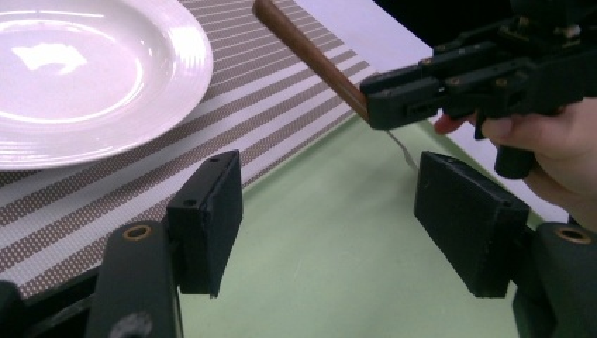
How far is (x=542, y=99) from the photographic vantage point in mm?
163

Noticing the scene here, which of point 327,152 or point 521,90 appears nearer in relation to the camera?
point 521,90

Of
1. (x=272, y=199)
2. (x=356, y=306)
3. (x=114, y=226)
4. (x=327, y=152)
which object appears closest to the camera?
(x=114, y=226)

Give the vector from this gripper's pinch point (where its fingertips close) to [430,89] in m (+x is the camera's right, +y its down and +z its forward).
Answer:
(0.064, -0.047, 0.059)

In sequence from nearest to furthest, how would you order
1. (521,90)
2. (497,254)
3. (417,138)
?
(497,254) → (521,90) → (417,138)

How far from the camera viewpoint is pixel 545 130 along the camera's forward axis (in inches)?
7.20

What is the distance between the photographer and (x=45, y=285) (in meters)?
0.153

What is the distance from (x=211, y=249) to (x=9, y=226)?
16.0 cm

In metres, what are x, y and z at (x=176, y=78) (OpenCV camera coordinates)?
(-0.090, -0.067, 0.225)

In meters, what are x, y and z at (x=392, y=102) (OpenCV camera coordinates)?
(0.053, -0.038, 0.173)

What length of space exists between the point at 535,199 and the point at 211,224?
1.349ft

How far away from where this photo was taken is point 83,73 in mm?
222

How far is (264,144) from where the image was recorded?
0.849 ft

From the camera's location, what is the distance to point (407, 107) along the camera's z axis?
0.175 meters

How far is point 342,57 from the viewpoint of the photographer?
385mm

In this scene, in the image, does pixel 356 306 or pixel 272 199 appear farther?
pixel 272 199

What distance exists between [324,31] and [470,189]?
0.378 meters

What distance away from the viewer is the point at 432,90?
0.172 metres

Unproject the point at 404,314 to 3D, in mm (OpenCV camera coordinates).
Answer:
(75, 103, 214)

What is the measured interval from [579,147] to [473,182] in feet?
0.559

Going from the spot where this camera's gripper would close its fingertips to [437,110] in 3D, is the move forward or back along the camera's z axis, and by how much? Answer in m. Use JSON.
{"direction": "forward", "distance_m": 0.065}

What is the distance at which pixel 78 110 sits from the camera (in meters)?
0.205

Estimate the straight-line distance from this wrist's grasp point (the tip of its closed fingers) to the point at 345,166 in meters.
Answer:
0.166

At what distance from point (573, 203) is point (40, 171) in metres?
0.366

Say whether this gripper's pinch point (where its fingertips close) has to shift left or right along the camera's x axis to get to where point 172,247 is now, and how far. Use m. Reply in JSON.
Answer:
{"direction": "left", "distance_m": 0.038}

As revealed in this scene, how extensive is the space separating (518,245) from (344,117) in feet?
0.851

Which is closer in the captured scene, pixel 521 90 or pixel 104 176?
pixel 521 90
